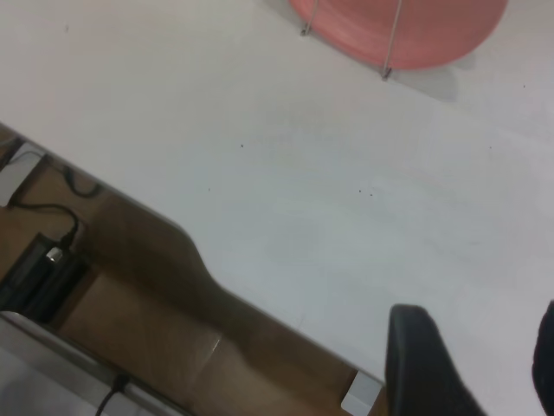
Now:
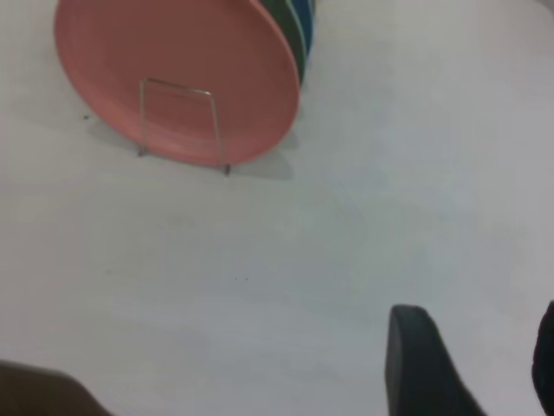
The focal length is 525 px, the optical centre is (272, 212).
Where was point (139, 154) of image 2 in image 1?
[303, 32]
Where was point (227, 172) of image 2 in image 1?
[386, 76]
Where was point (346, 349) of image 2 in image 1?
[451, 296]
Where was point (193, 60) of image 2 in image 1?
out of view
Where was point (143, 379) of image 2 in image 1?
[248, 255]
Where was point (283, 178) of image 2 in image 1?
[445, 100]
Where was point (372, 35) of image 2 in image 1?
out of view
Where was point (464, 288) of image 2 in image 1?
out of view
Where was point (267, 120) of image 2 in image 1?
[452, 30]
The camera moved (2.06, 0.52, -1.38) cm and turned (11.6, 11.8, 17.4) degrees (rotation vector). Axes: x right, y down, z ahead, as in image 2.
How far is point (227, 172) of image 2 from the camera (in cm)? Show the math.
Match in image 1: (386, 76)
Lens distortion: small
Without the rotation = (386, 76) rotated by (-11.6, -11.8, -17.4) degrees = (248, 175)
Parallax in x = 248 − 227 = 21 px
Pixels from centre = 248 − 272 = -24 px
Depth = (focal length × move right − pixels from centre × move ahead) ÷ parallax = (525 × 2.06 − (-24) × (-1.38)) ÷ 21 = (1081.5 − 33.12) ÷ 21 = 1048.38 ÷ 21 = 49.9 cm
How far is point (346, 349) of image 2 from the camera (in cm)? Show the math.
Match in image 1: (451, 296)
Lens distortion: small
Without the rotation = (451, 296) rotated by (-11.6, -11.8, -17.4) degrees = (375, 359)
Parallax in x = 375 − 346 = 29 px
Pixels from centre = 375 − 272 = 103 px
Depth = (focal length × move right − pixels from centre × move ahead) ÷ parallax = (525 × 2.06 − 103 × (-1.38)) ÷ 29 = (1081.5 − (-142.14)) ÷ 29 = 1223.64 ÷ 29 = 42.2 cm
